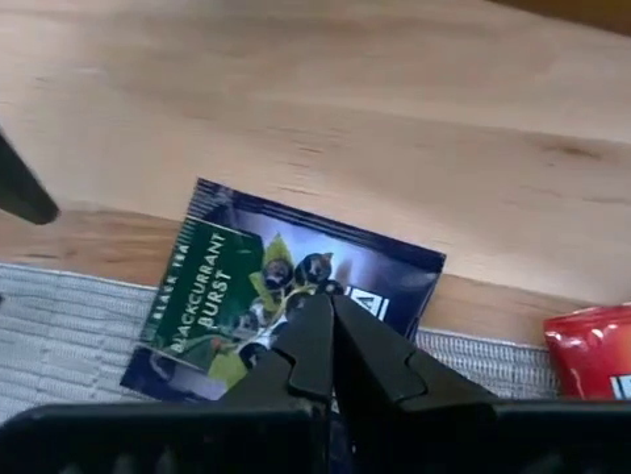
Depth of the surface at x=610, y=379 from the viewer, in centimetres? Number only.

10.5

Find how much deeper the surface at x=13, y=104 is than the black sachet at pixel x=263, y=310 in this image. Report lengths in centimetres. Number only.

2.9

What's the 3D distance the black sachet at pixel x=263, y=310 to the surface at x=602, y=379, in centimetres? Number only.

8.6

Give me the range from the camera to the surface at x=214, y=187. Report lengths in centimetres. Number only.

13.1

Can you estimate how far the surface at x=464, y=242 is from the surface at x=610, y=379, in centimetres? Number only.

4.6

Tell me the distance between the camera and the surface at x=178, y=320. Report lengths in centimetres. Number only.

12.4

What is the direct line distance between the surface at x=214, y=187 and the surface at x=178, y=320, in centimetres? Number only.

4.2

